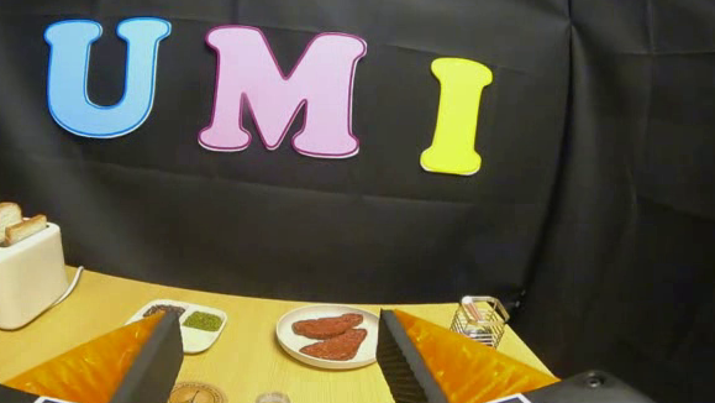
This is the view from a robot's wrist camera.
1. Which has the larger distance to the camera, the surface at [96, 173] or the surface at [425, 263]?
a. the surface at [96, 173] b. the surface at [425, 263]
b. the surface at [425, 263]
2. How far is the round white plate at [290, 347] from where the picture was taken?
a. 92 centimeters b. 56 centimeters
b. 56 centimeters
3. From where this photo was taken, how far away is the white toaster at [9, 276]?
a. 68 centimeters b. 43 centimeters
b. 43 centimeters
4. By what amount is the small white divided dish at [196, 324] deeper than the surface at [235, 380]?
a. 11 centimeters b. 21 centimeters c. 78 centimeters d. 40 centimeters
a. 11 centimeters
5. The coaster at [195, 401] vs the surface at [471, 21], which is nearer the lens?
a. the coaster at [195, 401] b. the surface at [471, 21]
a. the coaster at [195, 401]
6. Now find how far the coaster at [195, 401] is from the round white plate at [290, 347].
a. 17 centimeters b. 32 centimeters
a. 17 centimeters
7. Farther one, the surface at [68, 293] or the surface at [587, 160]?
a. the surface at [68, 293] b. the surface at [587, 160]
b. the surface at [587, 160]
